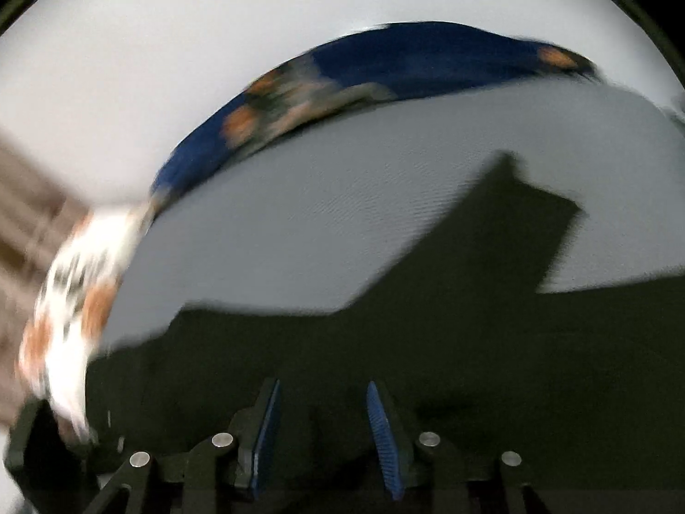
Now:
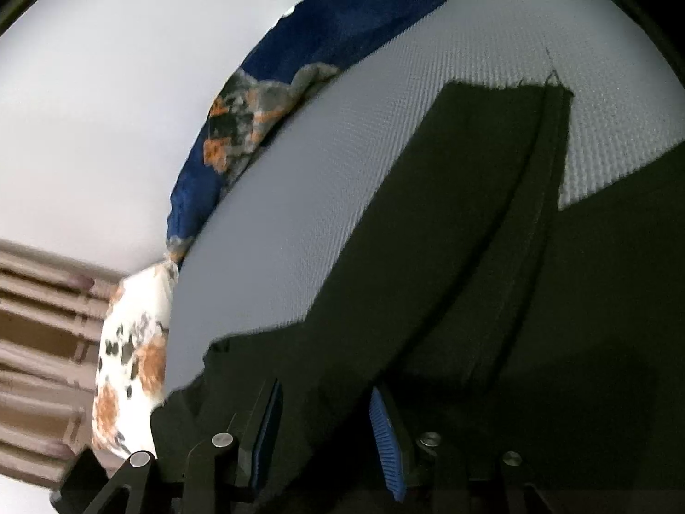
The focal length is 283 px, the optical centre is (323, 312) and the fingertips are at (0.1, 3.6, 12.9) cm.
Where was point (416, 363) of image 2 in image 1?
[419, 368]
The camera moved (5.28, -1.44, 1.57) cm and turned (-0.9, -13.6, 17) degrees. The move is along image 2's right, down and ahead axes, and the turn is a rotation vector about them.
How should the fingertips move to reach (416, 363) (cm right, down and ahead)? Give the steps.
In image 1: (419, 368)
Lens distortion: small
Corrected for the turn = (419, 368) rotated by (0.9, 13.6, -17) degrees = (515, 325)
Parallax in x = 515 − 416 = 99 px
Pixels from centre = 515 − 323 = 192 px
Depth = (focal length × move right − pixels from centre × move ahead) / parallax = (283 × 5.28 − 192 × 1.57) / 99 = (1494.24 − 301.44) / 99 = 1192.8 / 99 = 12.0 cm
Right of the camera ≈ 4.1 cm
Down from the camera ≈ 2.3 cm
Offset = (right, down, depth) − fingertips = (4.1, 2.3, 12.0) − (0.1, 3.6, 12.9) = (4.0, -1.3, -0.9) cm
Is that point where the fingertips would close? maybe
